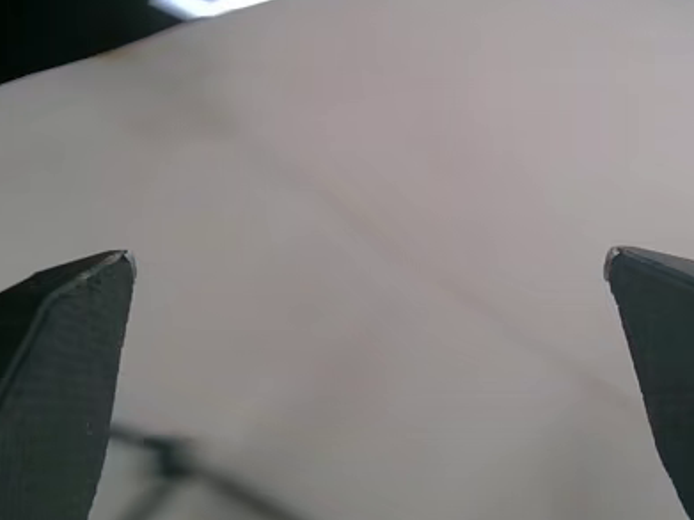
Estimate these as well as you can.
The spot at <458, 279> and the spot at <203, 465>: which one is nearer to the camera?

The spot at <203, 465>.

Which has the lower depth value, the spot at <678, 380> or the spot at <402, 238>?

The spot at <678, 380>.

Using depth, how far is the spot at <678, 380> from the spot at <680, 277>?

Roughly 0.012 meters.

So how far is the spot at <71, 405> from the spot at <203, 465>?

Roughly 0.098 meters.

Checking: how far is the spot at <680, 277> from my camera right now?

Roughly 0.085 meters.

